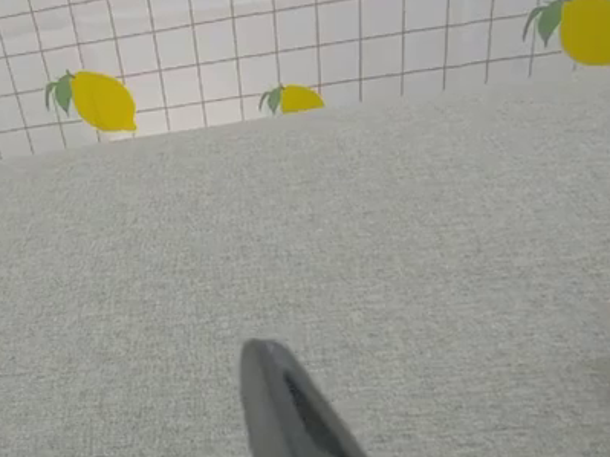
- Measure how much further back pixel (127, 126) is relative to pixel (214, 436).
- About 76.4 centimeters
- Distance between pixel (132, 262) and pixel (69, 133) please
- About 71.3 centimeters
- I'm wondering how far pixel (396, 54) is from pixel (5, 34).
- About 49.7 centimeters
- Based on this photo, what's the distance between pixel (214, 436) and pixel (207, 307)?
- About 7.4 centimeters
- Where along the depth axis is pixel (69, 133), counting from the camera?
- About 101.4 centimeters
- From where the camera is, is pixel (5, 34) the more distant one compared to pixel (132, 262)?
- Yes
